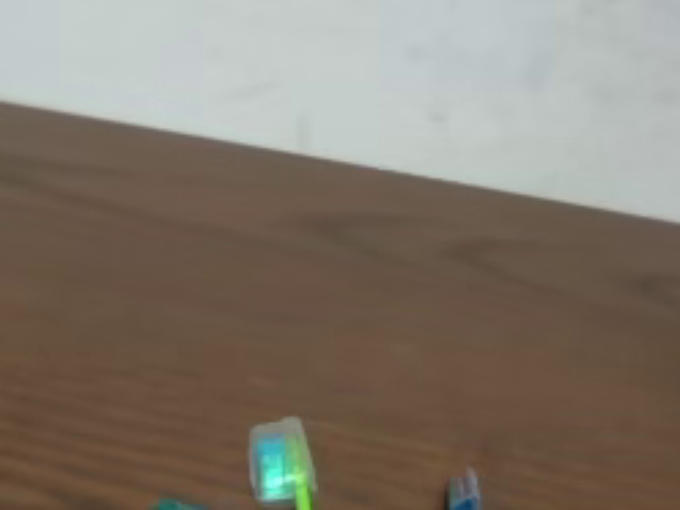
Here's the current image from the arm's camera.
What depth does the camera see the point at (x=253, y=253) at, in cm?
49.7 centimetres
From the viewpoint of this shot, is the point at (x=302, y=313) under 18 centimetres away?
nope
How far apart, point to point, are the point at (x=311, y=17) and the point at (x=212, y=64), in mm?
73 millimetres
